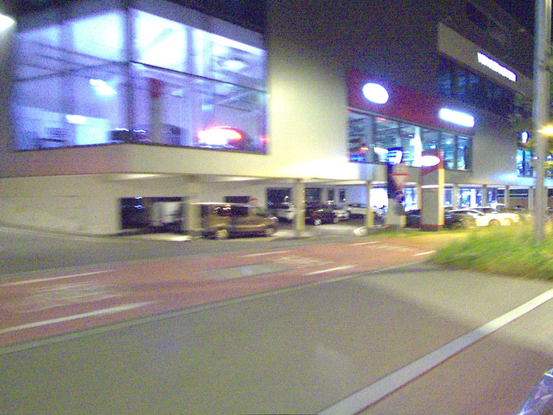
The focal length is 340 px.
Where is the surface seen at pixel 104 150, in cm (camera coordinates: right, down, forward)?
(-636, -202, 1277)

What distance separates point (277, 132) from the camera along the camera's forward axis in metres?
16.4

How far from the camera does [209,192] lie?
2708cm

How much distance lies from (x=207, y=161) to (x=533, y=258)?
11195mm

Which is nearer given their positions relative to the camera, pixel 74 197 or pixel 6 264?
pixel 6 264

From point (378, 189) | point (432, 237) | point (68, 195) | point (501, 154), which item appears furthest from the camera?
point (378, 189)

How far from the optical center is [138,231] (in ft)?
75.8

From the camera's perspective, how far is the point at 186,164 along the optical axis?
44.8 feet

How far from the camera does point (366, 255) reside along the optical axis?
351 inches

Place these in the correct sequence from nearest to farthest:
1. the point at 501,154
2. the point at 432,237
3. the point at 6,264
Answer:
the point at 6,264 → the point at 432,237 → the point at 501,154

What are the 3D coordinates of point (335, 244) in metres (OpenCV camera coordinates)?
(1.88, 1.13, 10.95)

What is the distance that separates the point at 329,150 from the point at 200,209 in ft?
25.0

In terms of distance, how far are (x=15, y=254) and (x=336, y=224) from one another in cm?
2324

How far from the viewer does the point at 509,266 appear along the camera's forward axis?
763cm

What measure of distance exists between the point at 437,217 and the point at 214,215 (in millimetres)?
11824

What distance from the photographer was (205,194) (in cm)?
2682

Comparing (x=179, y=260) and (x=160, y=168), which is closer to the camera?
(x=179, y=260)

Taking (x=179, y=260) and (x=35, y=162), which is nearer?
(x=179, y=260)

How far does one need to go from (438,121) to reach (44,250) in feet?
83.4

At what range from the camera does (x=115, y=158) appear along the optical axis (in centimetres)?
1258

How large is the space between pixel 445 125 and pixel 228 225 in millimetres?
18568

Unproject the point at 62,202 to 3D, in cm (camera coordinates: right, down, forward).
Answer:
(-1259, -30, 2030)

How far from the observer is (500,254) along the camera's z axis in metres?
7.89
